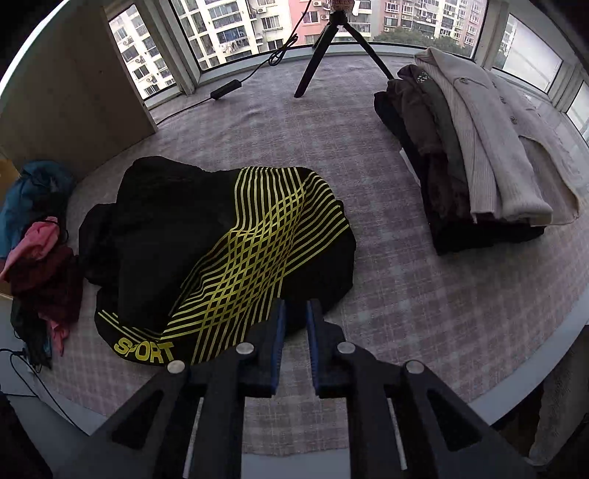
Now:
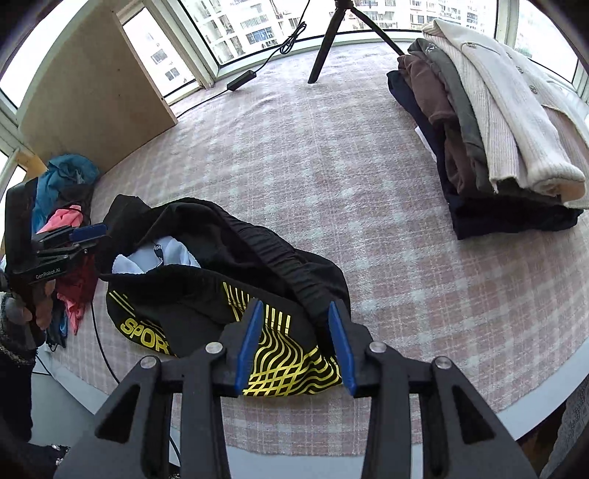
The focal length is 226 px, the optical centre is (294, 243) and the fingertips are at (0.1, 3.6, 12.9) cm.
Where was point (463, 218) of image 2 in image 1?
[442, 236]
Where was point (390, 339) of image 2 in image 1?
[383, 343]
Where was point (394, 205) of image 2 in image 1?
[381, 225]
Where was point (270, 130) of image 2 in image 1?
[259, 146]
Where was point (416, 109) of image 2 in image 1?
[404, 136]
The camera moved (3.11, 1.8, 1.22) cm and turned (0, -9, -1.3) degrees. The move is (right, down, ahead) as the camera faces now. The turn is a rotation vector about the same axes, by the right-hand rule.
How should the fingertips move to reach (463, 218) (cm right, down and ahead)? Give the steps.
In image 1: (442, 236)
Lens distortion: too large to triangulate
Depth by eye ≈ 15.2 cm
Right of the camera ≈ 14.4 cm
Down from the camera ≈ -2.2 cm
From the fingertips = (right, down, depth) - fingertips = (14.4, -2.2, 15.2) - (0.1, 3.6, 12.9) = (14.3, -5.8, 2.3) cm
Between the fingers? no
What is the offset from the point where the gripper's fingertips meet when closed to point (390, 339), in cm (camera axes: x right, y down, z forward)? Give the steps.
In image 1: (383, 343)
Lens distortion: large, but it has little effect on this depth
Without the rotation = (383, 343) rotated by (0, 9, 1.3) degrees = (425, 353)
Disparity in x = 425 - 390 = 35 px
Pixels from centre = 425 - 294 = 131 px
Depth = (focal length × move right - pixels from centre × move ahead) / disparity = (226 × 3.11 - 131 × 1.22) / 35 = (702.86 - 159.82) / 35 = 543.04 / 35 = 15.5 cm
Right of the camera ≈ 7.6 cm
Down from the camera ≈ 7.6 cm
From the fingertips = (right, down, depth) - fingertips = (7.6, 7.6, 15.5) - (0.1, 3.6, 12.9) = (7.5, 4.0, 2.6) cm
Between the fingers? no
